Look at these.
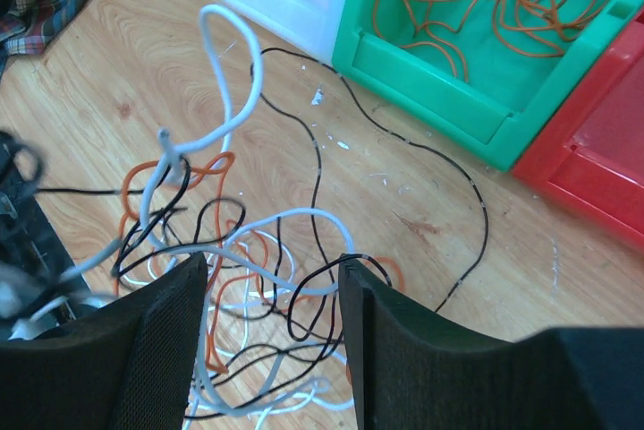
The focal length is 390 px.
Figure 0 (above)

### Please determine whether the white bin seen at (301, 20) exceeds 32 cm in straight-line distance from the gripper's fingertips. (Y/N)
N

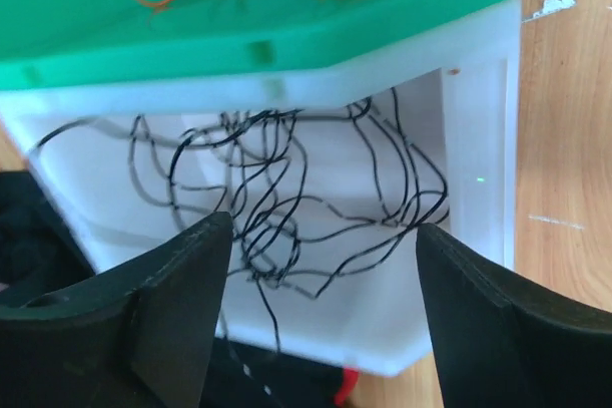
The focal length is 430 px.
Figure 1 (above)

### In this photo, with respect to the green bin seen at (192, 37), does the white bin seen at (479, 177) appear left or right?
Right

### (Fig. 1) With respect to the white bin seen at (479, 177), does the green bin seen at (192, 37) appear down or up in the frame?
Up

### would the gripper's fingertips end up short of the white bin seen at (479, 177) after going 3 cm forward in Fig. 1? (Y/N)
N

